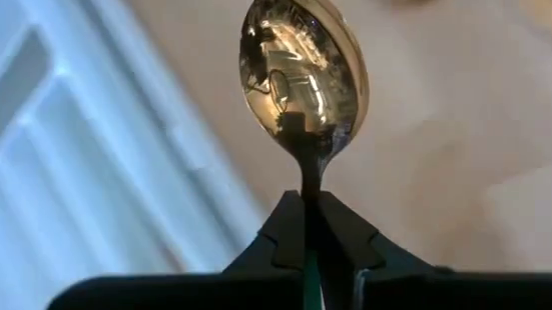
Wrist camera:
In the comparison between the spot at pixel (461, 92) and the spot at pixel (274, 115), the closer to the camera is the spot at pixel (274, 115).
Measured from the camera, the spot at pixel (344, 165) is 21.4 centimeters away.
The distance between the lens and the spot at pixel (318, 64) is 9.8 centimeters.
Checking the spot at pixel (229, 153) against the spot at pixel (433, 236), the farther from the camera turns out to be the spot at pixel (229, 153).
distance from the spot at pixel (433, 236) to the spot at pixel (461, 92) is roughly 8.5 centimeters
